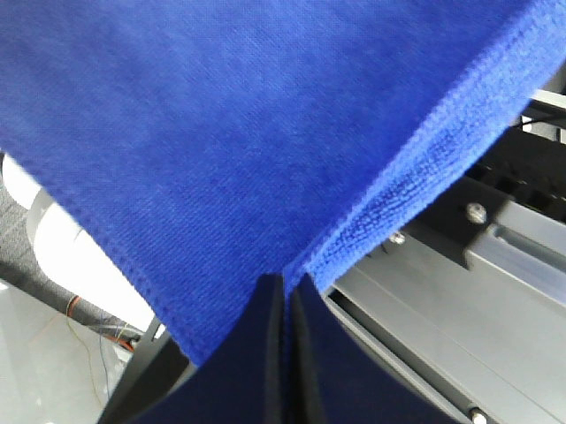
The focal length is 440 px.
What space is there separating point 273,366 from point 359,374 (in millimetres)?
15

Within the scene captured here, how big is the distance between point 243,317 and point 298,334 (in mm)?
13

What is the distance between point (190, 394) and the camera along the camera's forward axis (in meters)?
0.07

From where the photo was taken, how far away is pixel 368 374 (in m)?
0.07

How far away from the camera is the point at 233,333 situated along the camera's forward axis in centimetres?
8.7

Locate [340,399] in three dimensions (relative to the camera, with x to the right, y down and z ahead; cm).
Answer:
(0.9, 3.0, 6.5)

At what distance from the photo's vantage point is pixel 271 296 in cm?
10.2

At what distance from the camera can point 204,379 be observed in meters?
0.07

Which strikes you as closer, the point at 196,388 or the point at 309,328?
the point at 196,388

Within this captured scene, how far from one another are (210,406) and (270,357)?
0.02 m

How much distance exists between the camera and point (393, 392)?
0.07m

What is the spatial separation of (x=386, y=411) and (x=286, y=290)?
0.05 metres

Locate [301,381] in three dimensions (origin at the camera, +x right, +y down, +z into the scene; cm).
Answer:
(0.3, 3.2, 7.5)

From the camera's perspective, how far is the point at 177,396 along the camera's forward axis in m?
0.07

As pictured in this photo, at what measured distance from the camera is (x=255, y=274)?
0.13m
